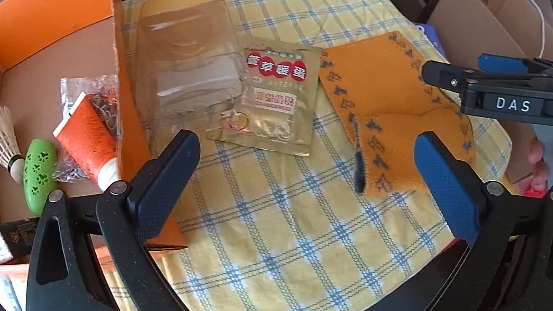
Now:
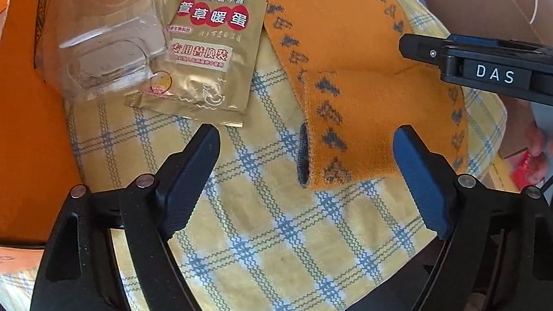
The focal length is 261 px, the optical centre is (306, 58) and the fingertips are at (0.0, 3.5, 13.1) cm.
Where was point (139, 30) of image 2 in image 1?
[219, 79]
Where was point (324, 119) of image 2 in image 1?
[373, 149]
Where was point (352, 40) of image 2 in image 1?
[388, 90]
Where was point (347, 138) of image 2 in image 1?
[389, 161]
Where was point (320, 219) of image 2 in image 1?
[365, 223]
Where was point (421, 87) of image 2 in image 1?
[439, 125]
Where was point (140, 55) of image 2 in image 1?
[220, 99]
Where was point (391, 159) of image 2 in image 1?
[418, 175]
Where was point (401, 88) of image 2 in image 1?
[425, 126]
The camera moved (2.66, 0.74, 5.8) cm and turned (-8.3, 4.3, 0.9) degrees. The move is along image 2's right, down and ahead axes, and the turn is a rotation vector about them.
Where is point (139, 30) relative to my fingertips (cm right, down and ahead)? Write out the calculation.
In image 1: (219, 79)
Lens distortion: too large to triangulate
Estimated depth: about 13.9 cm
Right of the camera: about -10.5 cm
Down from the camera: about -1.7 cm
From the fingertips = (right, down, depth) - fingertips = (-10.5, -1.7, 13.9) - (0.0, 3.5, 13.1) = (-10.5, -5.2, 0.8) cm
Between the fingers? no
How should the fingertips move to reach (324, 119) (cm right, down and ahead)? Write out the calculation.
In image 1: (373, 149)
Lens distortion: too large to triangulate
Estimated depth: about 13.0 cm
Right of the camera = (x - centre x) * depth / focal length = (324 - 306) * 13.0 / 261 = 0.9 cm
Down from the camera = (y - centre y) * depth / focal length = (119 - 58) * 13.0 / 261 = 3.0 cm
From the fingertips = (right, down, depth) - fingertips = (0.9, 3.0, 13.0) - (0.0, 3.5, 13.1) = (0.9, -0.5, -0.1) cm
Between the fingers? yes
